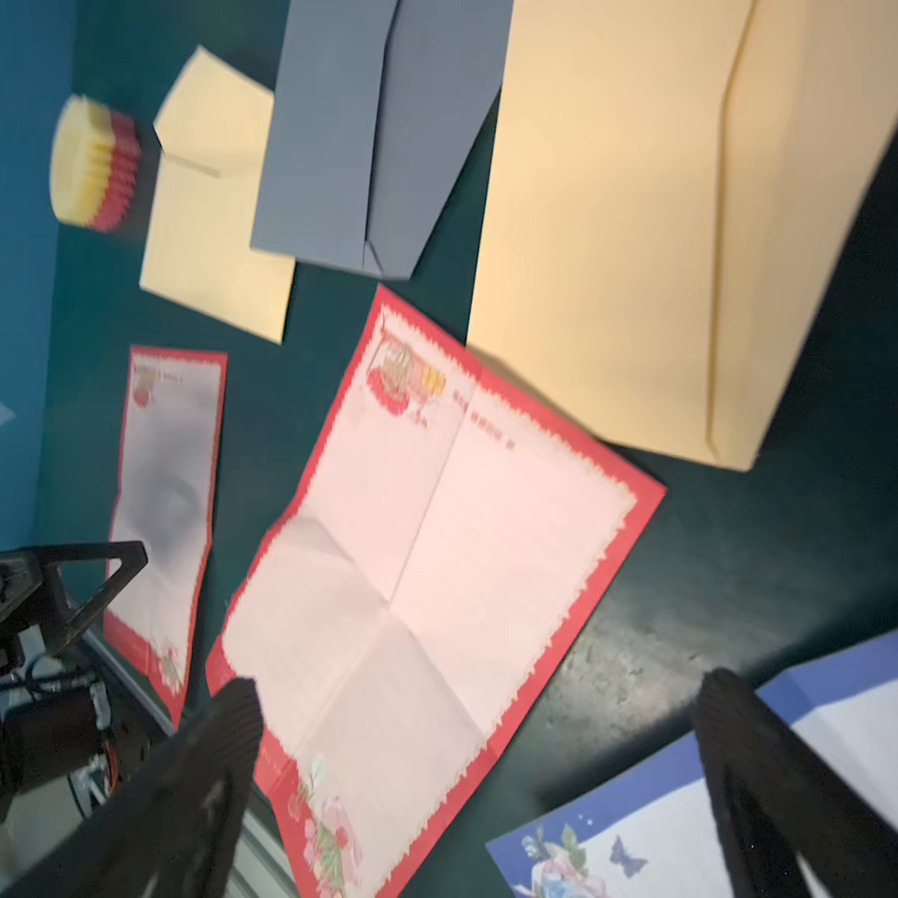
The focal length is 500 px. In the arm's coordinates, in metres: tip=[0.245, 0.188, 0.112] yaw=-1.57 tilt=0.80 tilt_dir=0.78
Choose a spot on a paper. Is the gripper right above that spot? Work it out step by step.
Paper: pixel (453, 537)
Going straight down, the gripper lands at: (638, 595)
Offset right in the image ≈ -0.082 m
Offset up in the image ≈ 0.013 m
Image right, in the arm's axes = (cos(yaw), sin(yaw)) = (cos(-1.57), sin(-1.57)) = (0.001, -1.000)
Image up, in the arm's axes = (-sin(yaw), cos(yaw)) = (1.000, 0.001)
Move = offset right × image right + offset up × image up = -0.082 × (0.001, -1.000) + 0.013 × (1.000, 0.001) = (0.013, 0.082) m
New position = tip + move = (0.245, 0.188) + (0.013, 0.082) = (0.258, 0.270) m
Length of the move = √(0.013² + 0.082²) = 0.083 m
Lined up (within 0.02 m)? 0.083 ≥ 0.02, so no
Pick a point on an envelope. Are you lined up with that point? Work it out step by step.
Envelope: pixel (693, 141)
Going straight down, the gripper lands at: (638, 595)
Offset right in the image ≈ 0.023 m
Offset up in the image ≈ 0.147 m
Image right, in the arm's axes = (cos(yaw), sin(yaw)) = (cos(-1.57), sin(-1.57)) = (0.001, -1.000)
Image up, in the arm's axes = (-sin(yaw), cos(yaw)) = (1.000, 0.001)
Move = offset right × image right + offset up × image up = 0.023 × (0.001, -1.000) + 0.147 × (1.000, 0.001) = (0.147, -0.023) m
New position = tip + move = (0.245, 0.188) + (0.147, -0.023) = (0.392, 0.165) m
Length of the move = √(0.147² + (-0.023)²) = 0.149 m
Lined up (within 0.02 m)? 0.149 ≥ 0.02, so no
